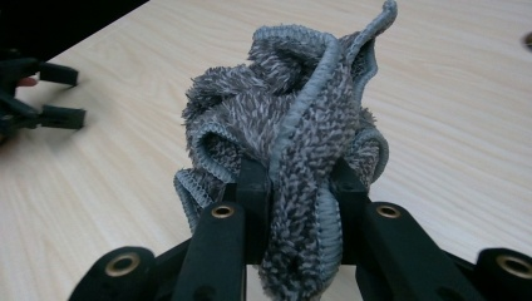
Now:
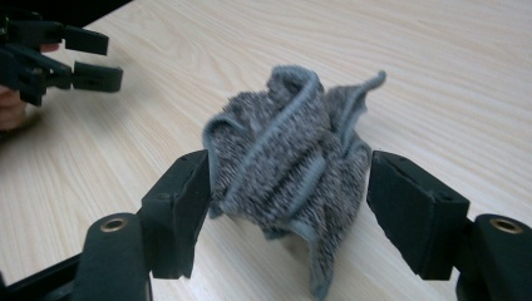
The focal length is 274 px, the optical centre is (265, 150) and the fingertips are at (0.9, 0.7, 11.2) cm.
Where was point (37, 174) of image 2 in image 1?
[5, 204]
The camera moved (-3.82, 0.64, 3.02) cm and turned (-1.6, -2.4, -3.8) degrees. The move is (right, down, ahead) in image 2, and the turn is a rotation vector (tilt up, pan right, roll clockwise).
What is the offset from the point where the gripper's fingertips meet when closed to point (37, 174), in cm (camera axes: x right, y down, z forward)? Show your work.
In image 1: (5, 204)
Lens distortion: small
Corrected for the turn = (5, 204) rotated by (1.6, 2.4, 3.8) degrees = (24, 178)
Parallax in x = 24 − 37 = -13 px
Pixels from centre = 24 − 265 = -241 px
Depth = (focal length × move right − pixels from centre × move ahead) ÷ parallax = (274 × (-3.82) − (-241) × 3.02) ÷ (-13) = (-1046.68 − (-727.82)) ÷ (-13) = -318.86 ÷ (-13) = 24.5 cm
Right of the camera ≈ -20.6 cm
Down from the camera ≈ 2.3 cm
Offset = (right, down, depth) − fingertips = (-20.6, 2.3, 24.5) − (0.9, 0.7, 11.2) = (-21.5, 1.6, 13.3) cm
If I closed now, would that point be between the fingertips? no
